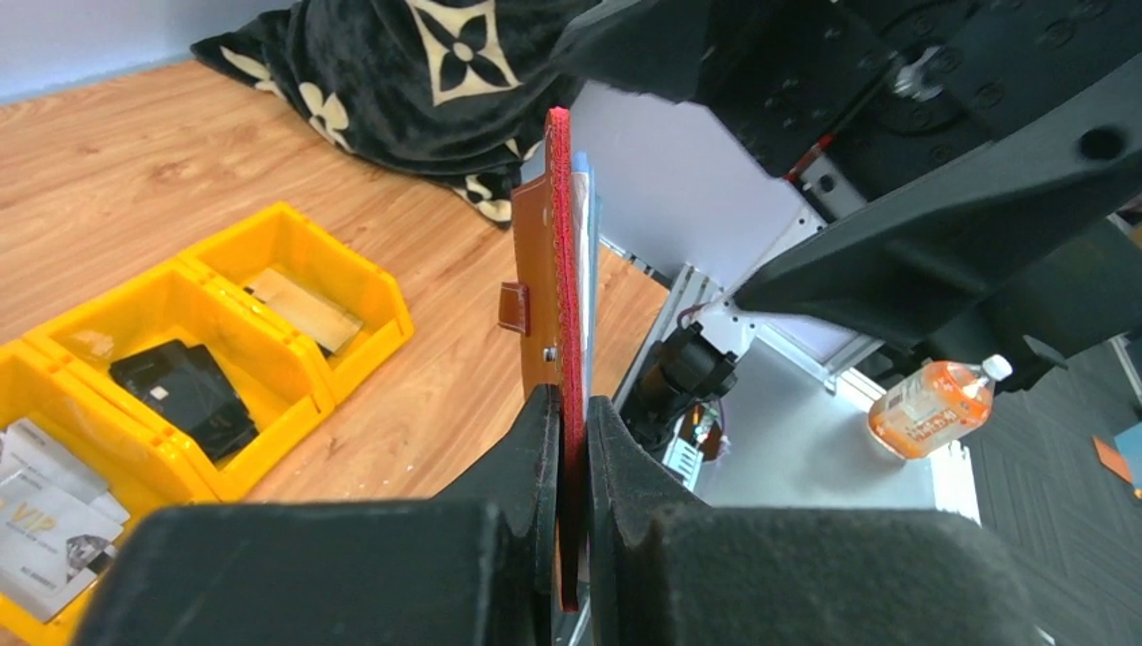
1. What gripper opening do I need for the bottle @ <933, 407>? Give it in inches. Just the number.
4.4
